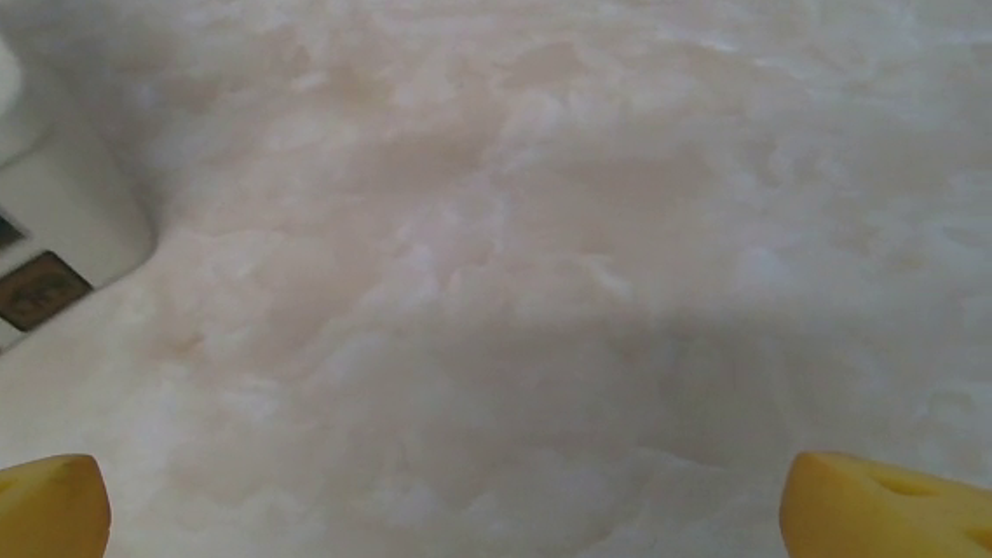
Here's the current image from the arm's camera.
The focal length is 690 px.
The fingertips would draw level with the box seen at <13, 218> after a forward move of 0.131 m.
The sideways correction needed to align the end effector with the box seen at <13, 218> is 0.138 m left.
